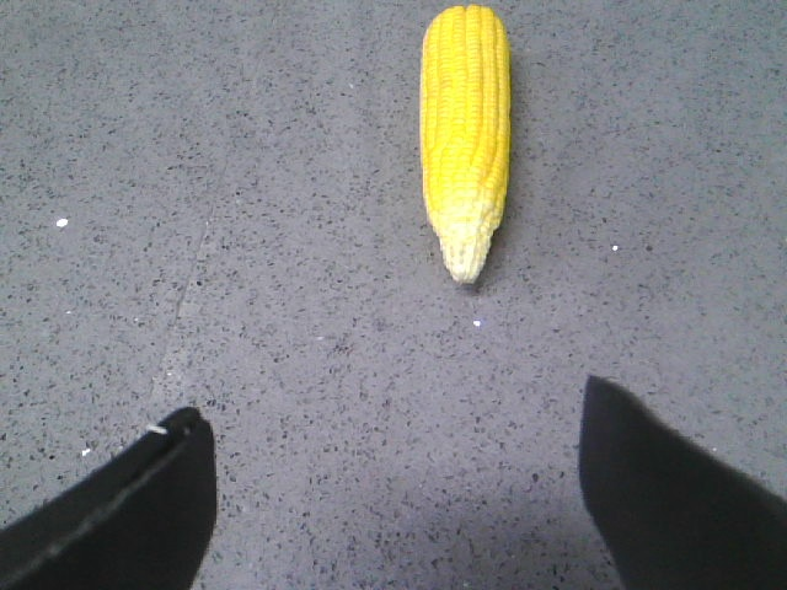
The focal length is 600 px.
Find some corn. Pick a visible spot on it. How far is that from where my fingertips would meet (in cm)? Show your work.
Where the fingertips would meet: pixel (405, 446), depth ≈ 11.7 cm
Corn: pixel (465, 82), depth ≈ 32.2 cm
Ahead = object depth - fingertip depth = 32.2 - 11.7 = 20.5 cm
Right of the fingertips ≈ 3.7 cm
Down from the fingertips ≈ -13.7 cm
Straight-line distance = √(ahead² + right² + down²) = √(20.5² + 3.7² + (-13.7)²) = 24.9 cm
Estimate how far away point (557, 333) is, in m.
0.29
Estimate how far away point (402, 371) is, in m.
0.28
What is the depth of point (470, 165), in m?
0.29
